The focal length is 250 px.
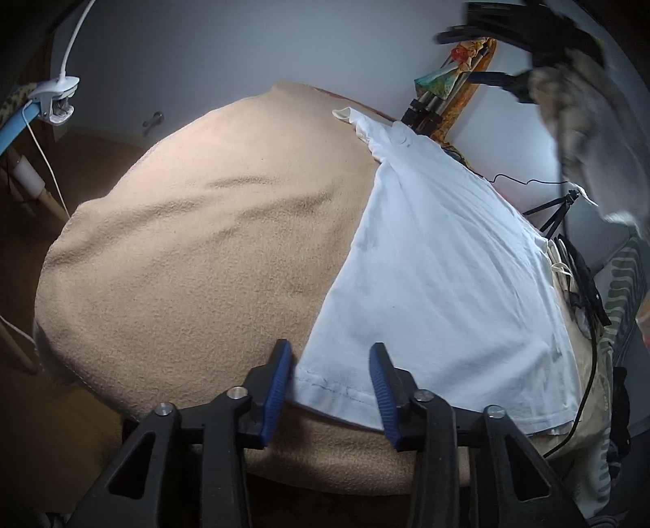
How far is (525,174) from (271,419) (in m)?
0.80

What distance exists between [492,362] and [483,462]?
137 mm

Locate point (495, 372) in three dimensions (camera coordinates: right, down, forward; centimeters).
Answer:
(12.8, 7.5, 15.2)

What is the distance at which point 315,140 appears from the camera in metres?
0.23

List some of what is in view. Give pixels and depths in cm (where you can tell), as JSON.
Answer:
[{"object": "tan blanket", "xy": [203, 260], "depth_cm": 11.6}, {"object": "cable", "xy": [594, 352]}, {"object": "white T-shirt", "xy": [439, 260], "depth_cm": 19.6}]

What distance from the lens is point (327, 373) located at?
0.362 ft

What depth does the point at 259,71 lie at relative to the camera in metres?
0.46

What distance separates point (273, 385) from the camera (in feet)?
0.26

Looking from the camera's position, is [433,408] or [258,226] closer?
[433,408]

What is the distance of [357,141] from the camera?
27.9 centimetres

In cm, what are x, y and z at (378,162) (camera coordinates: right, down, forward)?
(5.7, -13.1, 26.5)

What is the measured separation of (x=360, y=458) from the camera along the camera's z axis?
92 millimetres

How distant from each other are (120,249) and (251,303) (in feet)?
0.27

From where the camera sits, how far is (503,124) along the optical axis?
0.43 m

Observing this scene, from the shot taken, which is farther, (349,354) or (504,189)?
(504,189)

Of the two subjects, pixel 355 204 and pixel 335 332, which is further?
pixel 355 204

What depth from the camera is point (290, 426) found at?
93 mm

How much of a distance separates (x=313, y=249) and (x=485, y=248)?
22.4 cm
